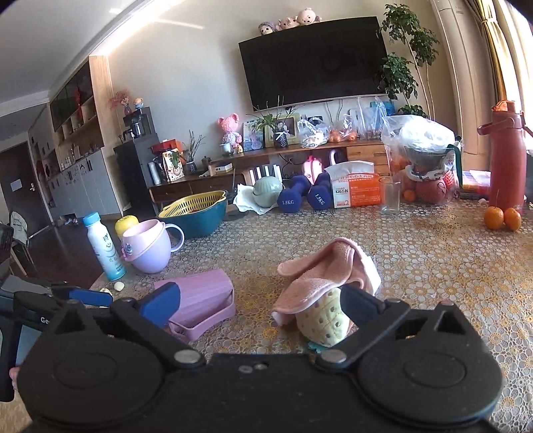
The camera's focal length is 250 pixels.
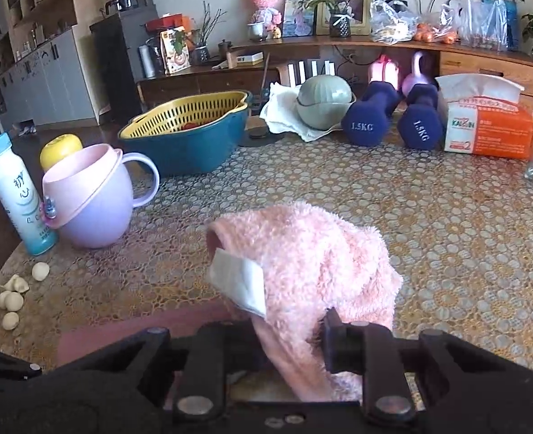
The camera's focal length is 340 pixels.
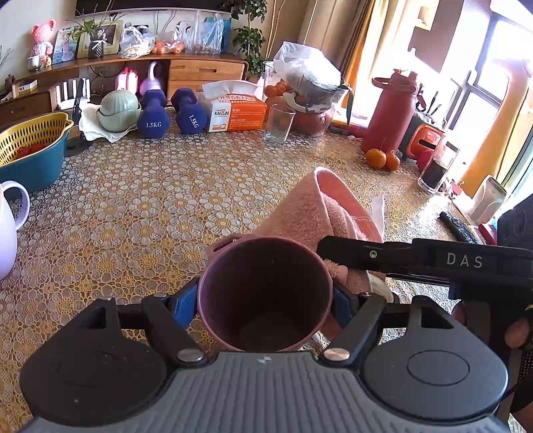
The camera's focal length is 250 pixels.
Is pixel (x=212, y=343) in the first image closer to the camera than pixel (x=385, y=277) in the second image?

nope

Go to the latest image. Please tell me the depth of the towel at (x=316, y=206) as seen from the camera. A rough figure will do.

0.2m

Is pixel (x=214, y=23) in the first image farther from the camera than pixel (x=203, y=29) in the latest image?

yep

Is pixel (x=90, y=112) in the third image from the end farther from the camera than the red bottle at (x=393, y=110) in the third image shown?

yep

